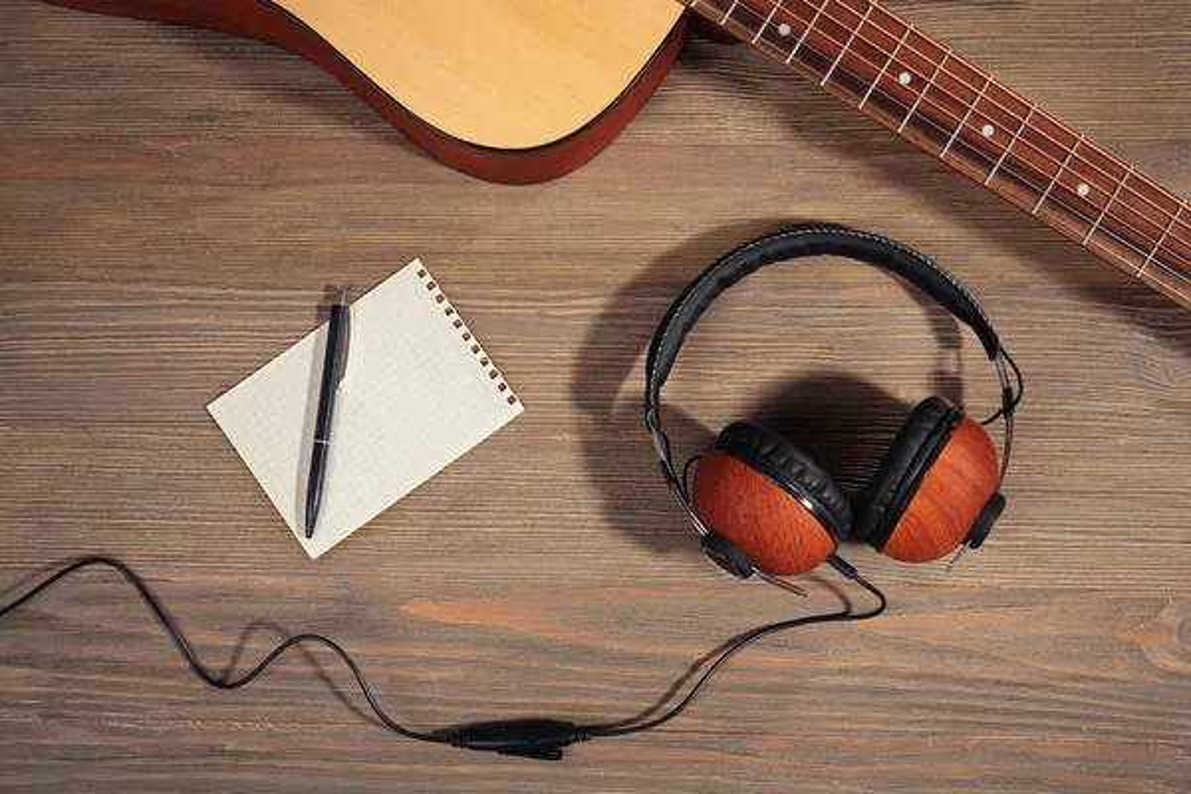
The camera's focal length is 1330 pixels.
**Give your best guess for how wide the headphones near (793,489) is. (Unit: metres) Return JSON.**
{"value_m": 0.193}

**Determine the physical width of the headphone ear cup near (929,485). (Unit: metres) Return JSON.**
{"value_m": 0.084}

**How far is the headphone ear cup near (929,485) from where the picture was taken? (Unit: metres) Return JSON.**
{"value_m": 0.694}

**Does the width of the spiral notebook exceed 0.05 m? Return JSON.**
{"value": true}

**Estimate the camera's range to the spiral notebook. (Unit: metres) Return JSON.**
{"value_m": 0.774}

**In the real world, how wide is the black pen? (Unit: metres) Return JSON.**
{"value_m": 0.009}

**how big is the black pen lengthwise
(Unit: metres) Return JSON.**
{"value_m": 0.144}

